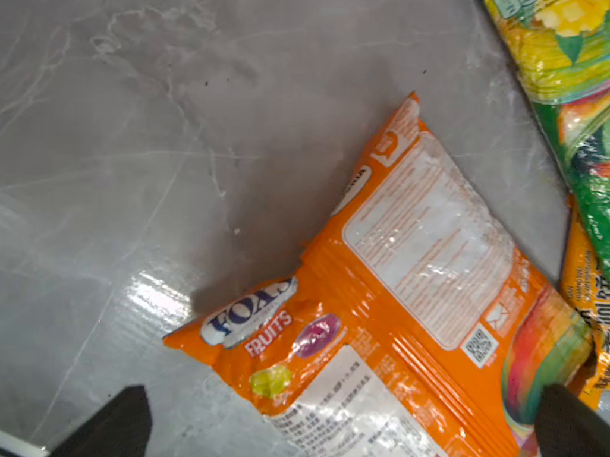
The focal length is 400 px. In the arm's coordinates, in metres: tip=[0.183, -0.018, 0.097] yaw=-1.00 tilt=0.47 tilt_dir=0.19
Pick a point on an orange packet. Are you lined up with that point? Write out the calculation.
Orange packet: at (396, 355)
Going straight down, the gripper lands at: (316, 331)
Gap right in the image ≈ 0.029 m
Gap up in the image ≈ -0.010 m
Image right, in the arm's axes = (cos(yaw), sin(yaw)) = (cos(-1.00), sin(-1.00)) = (0.540, -0.841)
Image up, in the arm's axes = (-sin(yaw), cos(yaw)) = (0.841, 0.540)
Move = gap right × image right + gap up × image up = 0.029 × (0.540, -0.841) + (-0.010) × (0.841, 0.540) = (0.007, -0.030) m
New position = tip + move = (0.183, -0.018) + (0.007, -0.030) = (0.190, -0.048) m
Length of the move = √(0.007² + (-0.030)²) = 0.031 m
Lined up (within 0.02 m)? 0.031 ≥ 0.02, so no
